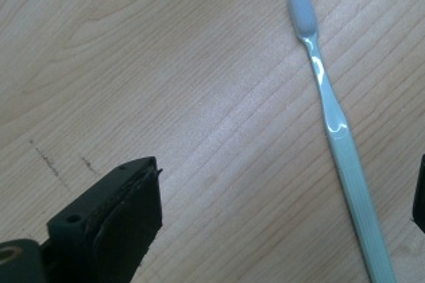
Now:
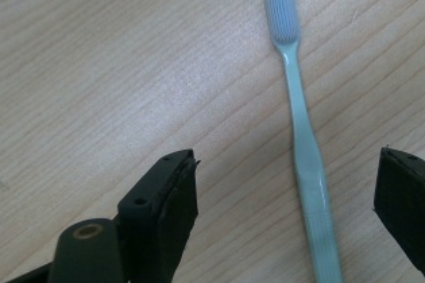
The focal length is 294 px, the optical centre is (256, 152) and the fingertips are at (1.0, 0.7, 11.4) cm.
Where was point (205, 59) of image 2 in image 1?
[248, 56]
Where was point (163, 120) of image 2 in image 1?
[217, 107]
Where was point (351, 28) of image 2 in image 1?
[358, 20]
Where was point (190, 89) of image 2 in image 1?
[237, 80]
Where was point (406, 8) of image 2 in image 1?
out of view
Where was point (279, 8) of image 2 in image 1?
[300, 10]
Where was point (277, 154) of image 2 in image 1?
[310, 123]
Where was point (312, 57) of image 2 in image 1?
[330, 44]
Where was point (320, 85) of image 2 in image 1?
[338, 64]
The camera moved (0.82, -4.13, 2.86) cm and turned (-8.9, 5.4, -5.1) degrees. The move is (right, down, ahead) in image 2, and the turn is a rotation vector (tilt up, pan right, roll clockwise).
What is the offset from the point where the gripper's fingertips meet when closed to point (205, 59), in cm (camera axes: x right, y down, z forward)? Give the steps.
Same point in image 1: (248, 56)
Lens distortion: small
Corrected for the turn = (248, 56) rotated by (8.9, -5.4, 5.1) degrees = (230, 0)
Disparity in y = 0 - 59 = -59 px
Pixels from centre = 0 - 152 = -152 px
Depth = (focal length · move down - pixels from centre · move ahead) / disparity = (294 · (-4.13) - (-152) · 2.86) / (-59) = (-1214.22 - (-434.72)) / (-59) = -779.5 / (-59) = 13.2 cm
Right of the camera = (x - centre x) · depth / focal length = (205 - 256) · 13.2 / 294 = -2.3 cm
Down from the camera = (y - centre y) · depth / focal length = (59 - 152) · 13.2 / 294 = -4.2 cm
From the fingertips = (right, down, depth) - fingertips = (-2.3, -4.2, 13.2) - (1.0, 0.7, 11.4) = (-3.3, -4.9, 1.8) cm
Would closing now pinch that exact spot? no
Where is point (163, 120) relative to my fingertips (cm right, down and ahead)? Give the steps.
Same point in image 1: (217, 107)
Lens distortion: small
Corrected for the turn = (217, 107) rotated by (8.9, -5.4, 5.1) degrees = (193, 53)
Disparity in y = 53 - 120 = -67 px
Pixels from centre = 53 - 152 = -99 px
Depth = (focal length · move down - pixels from centre · move ahead) / disparity = (294 · (-4.13) - (-99) · 2.86) / (-67) = (-1214.22 - (-283.14)) / (-67) = -931.08 / (-67) = 13.9 cm
Right of the camera = (x - centre x) · depth / focal length = (163 - 256) · 13.9 / 294 = -4.4 cm
Down from the camera = (y - centre y) · depth / focal length = (120 - 152) · 13.9 / 294 = -1.5 cm
From the fingertips = (right, down, depth) - fingertips = (-4.4, -1.5, 13.9) - (1.0, 0.7, 11.4) = (-5.4, -2.2, 2.5) cm
Would closing now pinch that exact spot? no
